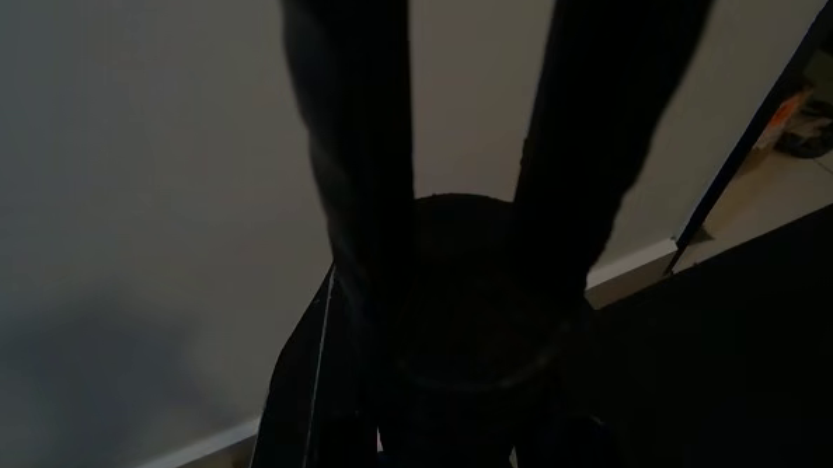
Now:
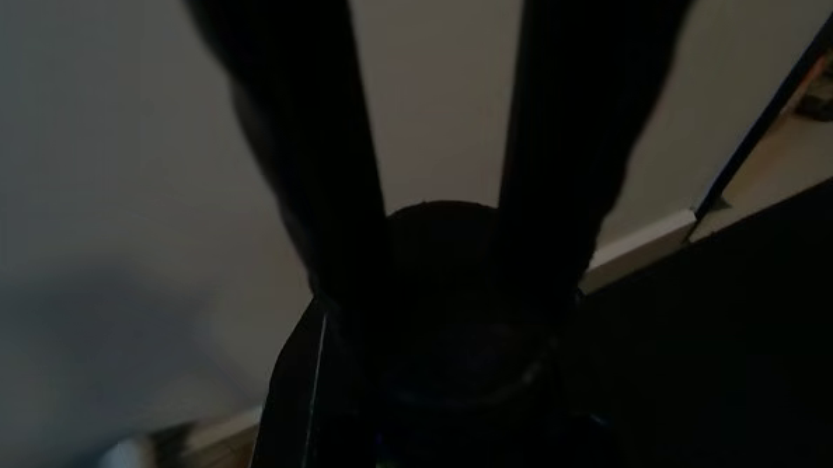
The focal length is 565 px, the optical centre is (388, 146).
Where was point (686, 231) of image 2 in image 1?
[668, 262]
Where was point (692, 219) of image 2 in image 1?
[673, 249]
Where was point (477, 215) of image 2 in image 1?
on the gripper
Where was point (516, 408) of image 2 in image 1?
on the gripper
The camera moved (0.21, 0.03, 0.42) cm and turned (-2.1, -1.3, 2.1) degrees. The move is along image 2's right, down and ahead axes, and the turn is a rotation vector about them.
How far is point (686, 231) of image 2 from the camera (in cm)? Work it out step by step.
In image 1: (668, 262)
Lens distortion: small
Without the rotation = (668, 262) rotated by (2.1, 1.3, -2.1) degrees = (686, 231)
Disparity in x = 686 - 686 = 0 px, too small to triangulate
Depth by eye ≈ 68.3 cm
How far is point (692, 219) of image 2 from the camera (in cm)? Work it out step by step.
In image 1: (673, 249)
Lens distortion: small
Without the rotation = (673, 249) rotated by (2.1, 1.3, -2.1) degrees = (691, 218)
Disparity in x = 691 - 692 = -1 px, too small to triangulate
Depth by eye ≈ 66.3 cm
